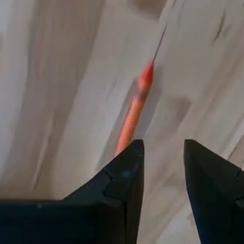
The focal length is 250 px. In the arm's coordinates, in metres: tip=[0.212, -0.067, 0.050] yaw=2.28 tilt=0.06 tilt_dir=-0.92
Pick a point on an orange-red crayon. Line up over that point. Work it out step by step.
Orange-red crayon: at (133, 111)
Where the gripper would land: (164, 105)
Offset right in the picture: about -0.022 m
Offset up in the picture: about -0.005 m
Picture right, in the arm's axes = (cos(yaw), sin(yaw)) = (cos(2.28), sin(2.28)) = (-0.651, 0.759)
Picture up, in the arm's axes = (-sin(yaw), cos(yaw)) = (-0.759, -0.651)
Move = offset right * picture right + offset up * picture up = -0.022 * (-0.651, 0.759) + (-0.005) * (-0.759, -0.651) = (0.018, -0.013) m
Target = tip + move = (0.212, -0.067) + (0.018, -0.013) = (0.230, -0.080) m
Length of the move = sqrt(0.018^2 + (-0.013)^2) = 0.022 m
Lined up before the move (within 0.02 m)? 0.022 >= 0.02, so no
